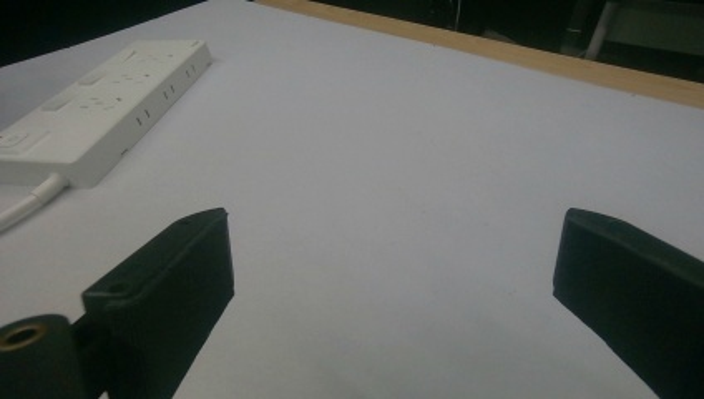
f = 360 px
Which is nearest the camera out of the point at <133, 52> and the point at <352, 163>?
The point at <352, 163>.

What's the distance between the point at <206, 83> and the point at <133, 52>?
Around 9.0 cm.

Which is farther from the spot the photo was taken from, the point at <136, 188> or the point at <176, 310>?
The point at <136, 188>.

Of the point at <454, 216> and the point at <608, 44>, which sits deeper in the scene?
The point at <608, 44>.

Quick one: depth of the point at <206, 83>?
Around 37.9 cm.

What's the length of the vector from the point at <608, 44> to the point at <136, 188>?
Around 190.4 cm.

